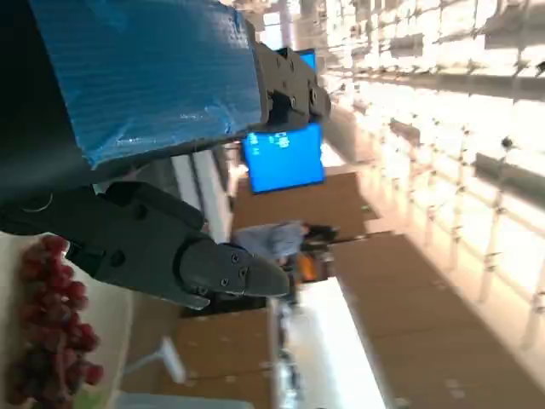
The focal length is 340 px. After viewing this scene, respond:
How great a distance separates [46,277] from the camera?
12.99 inches

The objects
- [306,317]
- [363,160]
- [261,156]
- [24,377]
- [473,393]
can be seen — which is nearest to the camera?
[24,377]

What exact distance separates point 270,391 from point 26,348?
1.980 metres

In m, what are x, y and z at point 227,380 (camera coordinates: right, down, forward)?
(-0.274, 1.091, 2.084)

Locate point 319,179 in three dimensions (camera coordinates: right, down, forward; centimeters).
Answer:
(20.5, -11.5, 141.7)

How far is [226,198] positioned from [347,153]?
3.887m

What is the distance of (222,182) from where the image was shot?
4.766ft

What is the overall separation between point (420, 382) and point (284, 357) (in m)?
0.911

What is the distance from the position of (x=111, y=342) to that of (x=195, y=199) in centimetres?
94.3

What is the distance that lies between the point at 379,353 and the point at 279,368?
0.691 meters

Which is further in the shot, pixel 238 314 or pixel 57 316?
pixel 238 314

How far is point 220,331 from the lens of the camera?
2.424 meters

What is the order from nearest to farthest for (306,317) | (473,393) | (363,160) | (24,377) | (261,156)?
(24,377) < (261,156) < (473,393) < (306,317) < (363,160)

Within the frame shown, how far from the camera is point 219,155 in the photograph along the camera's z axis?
1403 mm

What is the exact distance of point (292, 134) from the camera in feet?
4.437

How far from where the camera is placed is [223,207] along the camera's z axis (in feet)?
4.687

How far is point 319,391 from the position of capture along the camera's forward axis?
2260mm

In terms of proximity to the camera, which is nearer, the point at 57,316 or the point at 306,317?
the point at 57,316

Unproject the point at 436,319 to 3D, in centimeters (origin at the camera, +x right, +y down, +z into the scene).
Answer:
(123.9, 84.4, 248.8)

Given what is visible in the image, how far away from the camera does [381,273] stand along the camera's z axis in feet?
9.780

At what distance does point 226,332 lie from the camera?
240.4cm

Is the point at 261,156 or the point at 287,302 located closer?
the point at 261,156

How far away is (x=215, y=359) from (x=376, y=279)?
4.979 feet
